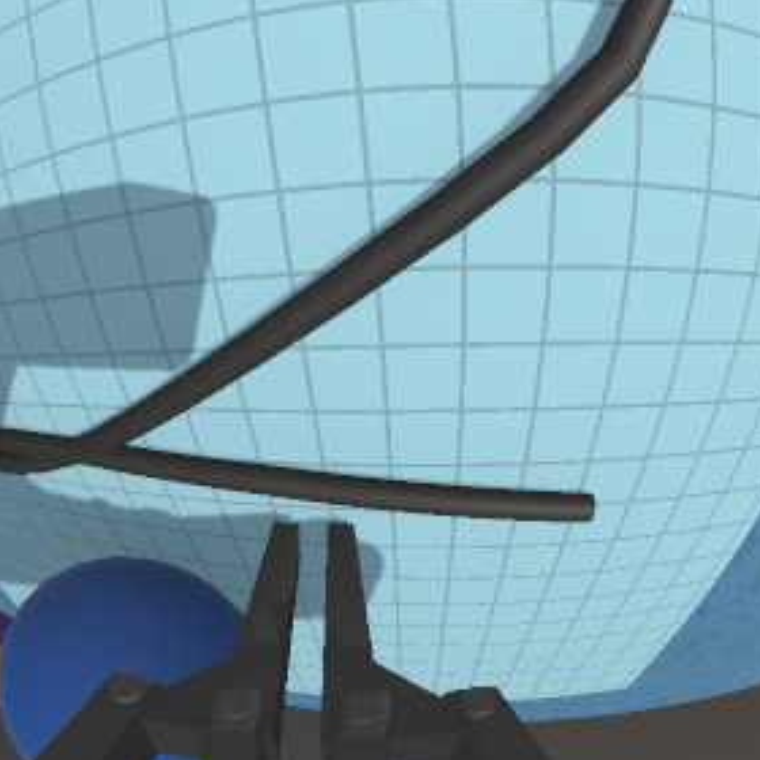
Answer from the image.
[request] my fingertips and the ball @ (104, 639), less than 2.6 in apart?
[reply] yes
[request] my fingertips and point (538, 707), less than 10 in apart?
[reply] yes
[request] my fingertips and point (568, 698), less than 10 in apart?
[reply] yes
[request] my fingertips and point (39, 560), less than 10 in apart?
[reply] yes
